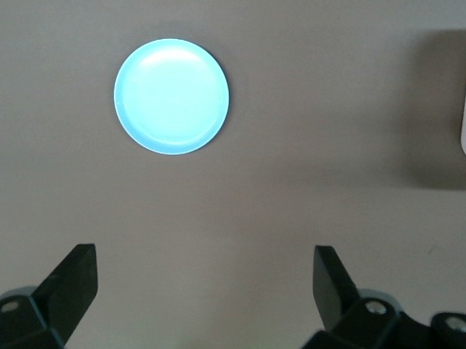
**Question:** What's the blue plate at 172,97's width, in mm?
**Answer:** Roughly 189 millimetres.

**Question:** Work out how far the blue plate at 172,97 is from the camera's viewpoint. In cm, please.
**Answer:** 60 centimetres from the camera.

